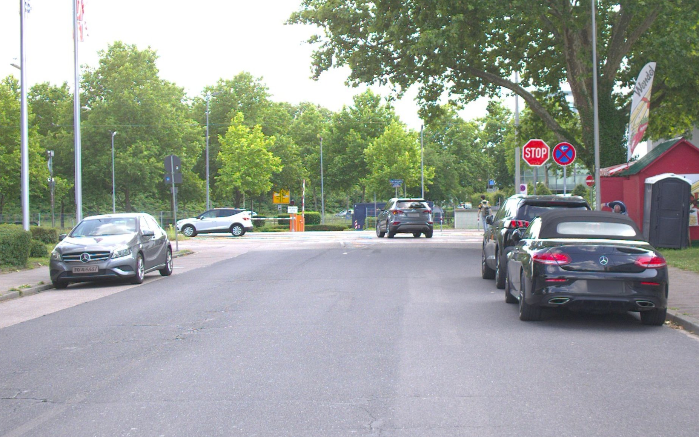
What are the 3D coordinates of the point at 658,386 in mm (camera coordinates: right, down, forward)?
(2594, 1398, 10854)

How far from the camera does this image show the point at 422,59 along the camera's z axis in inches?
1831

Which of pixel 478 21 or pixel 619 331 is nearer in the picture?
pixel 619 331

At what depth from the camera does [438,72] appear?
47697 millimetres

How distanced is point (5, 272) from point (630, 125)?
23.7 meters

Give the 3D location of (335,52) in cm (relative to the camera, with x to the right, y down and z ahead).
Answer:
(-51, -614, 4820)

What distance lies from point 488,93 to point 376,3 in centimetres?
575

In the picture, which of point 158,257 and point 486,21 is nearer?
point 158,257

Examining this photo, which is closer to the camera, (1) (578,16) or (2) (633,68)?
(1) (578,16)

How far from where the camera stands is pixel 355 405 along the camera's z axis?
975 cm

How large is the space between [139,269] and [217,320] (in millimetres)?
9057

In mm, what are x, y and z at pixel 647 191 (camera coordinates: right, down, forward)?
(8857, -781, 38459)

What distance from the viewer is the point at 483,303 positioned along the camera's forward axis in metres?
19.2

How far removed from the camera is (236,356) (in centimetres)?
1276

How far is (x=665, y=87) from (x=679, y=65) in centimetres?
117

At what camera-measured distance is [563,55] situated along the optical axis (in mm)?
48955

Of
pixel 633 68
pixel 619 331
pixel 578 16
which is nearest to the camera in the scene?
pixel 619 331

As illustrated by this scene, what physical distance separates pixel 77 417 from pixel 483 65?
1554 inches

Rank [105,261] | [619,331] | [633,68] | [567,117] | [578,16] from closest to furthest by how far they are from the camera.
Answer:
[619,331], [105,261], [578,16], [567,117], [633,68]

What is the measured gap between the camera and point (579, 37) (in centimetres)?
4243

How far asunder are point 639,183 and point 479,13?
7377mm

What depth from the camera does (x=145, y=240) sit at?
25.9 m

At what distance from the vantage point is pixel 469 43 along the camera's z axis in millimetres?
42025
